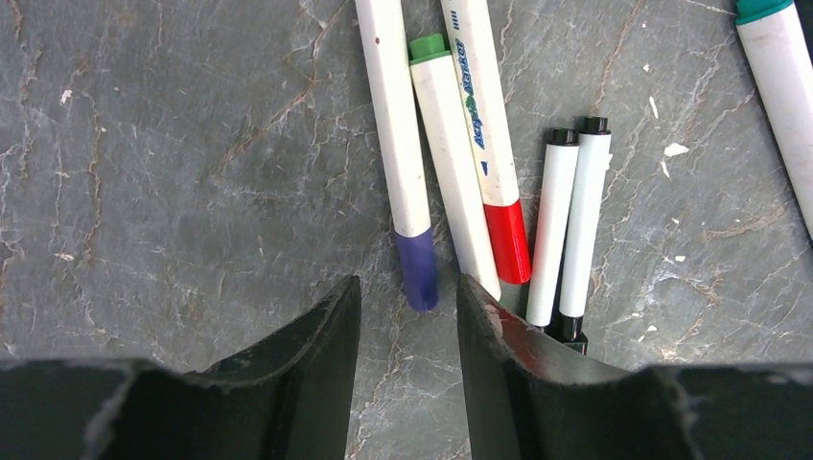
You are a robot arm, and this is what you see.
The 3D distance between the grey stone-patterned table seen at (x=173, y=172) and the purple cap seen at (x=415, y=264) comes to 0.090 meters.
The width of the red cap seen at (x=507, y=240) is 0.012 meters.
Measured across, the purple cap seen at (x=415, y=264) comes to 0.013 meters.
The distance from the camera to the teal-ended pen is 0.126 meters.
